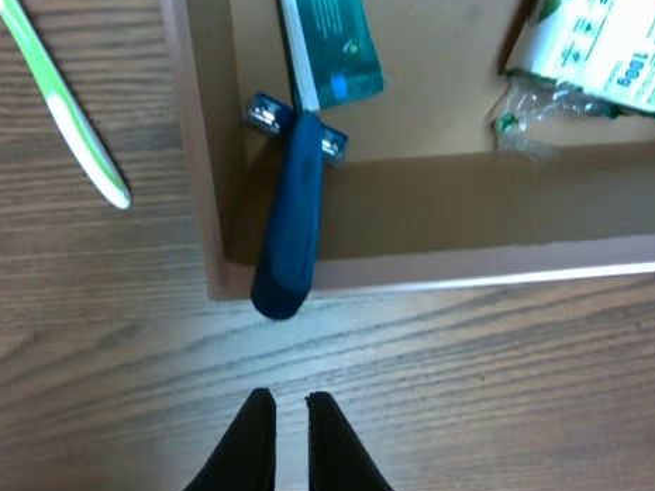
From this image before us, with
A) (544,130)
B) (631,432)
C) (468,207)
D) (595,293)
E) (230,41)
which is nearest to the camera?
(468,207)

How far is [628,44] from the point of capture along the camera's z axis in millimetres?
155

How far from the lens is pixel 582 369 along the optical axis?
24.8 centimetres

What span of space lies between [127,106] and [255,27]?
5.8cm

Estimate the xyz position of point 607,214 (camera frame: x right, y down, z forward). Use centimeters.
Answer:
(7.4, -0.8, 12.7)

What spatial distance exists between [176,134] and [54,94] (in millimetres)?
47

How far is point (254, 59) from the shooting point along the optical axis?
0.170 m

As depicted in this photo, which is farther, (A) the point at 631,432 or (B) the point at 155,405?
(A) the point at 631,432

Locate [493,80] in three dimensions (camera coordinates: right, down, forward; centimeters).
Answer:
(6.4, -6.4, 18.2)

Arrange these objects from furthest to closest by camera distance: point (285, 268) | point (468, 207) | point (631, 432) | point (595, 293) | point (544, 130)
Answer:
point (631, 432) > point (595, 293) > point (544, 130) > point (468, 207) > point (285, 268)

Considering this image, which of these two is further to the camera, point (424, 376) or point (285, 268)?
point (424, 376)

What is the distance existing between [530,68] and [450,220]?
7.1 centimetres

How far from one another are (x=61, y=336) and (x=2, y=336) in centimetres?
2.9

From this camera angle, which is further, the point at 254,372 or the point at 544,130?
the point at 254,372

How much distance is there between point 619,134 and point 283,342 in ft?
0.561

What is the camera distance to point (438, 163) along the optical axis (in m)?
0.180

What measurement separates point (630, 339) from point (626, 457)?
87 millimetres

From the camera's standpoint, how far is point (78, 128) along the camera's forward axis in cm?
17.2

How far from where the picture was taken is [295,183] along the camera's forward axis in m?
0.115

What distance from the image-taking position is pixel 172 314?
0.212 metres

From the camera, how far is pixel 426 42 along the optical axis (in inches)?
6.85

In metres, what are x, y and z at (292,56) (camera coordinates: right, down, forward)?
(-0.013, -0.068, 0.164)

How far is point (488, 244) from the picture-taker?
0.366 ft
